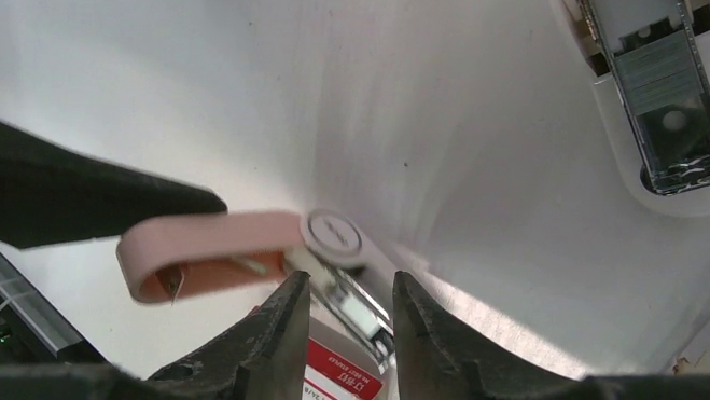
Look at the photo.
[request] Camera-to-white stapler near column 666, row 87 range?
(A) 0.094 m
(B) 0.066 m
[reply] A
[request] Does the white stapler near column 666, row 87 sit on the left-hand side of the gripper in this picture?
(A) Yes
(B) No
[reply] B
[request] Robot, is the staples near column 357, row 311 under 0.04 m from your finger tips?
(A) Yes
(B) No
[reply] A
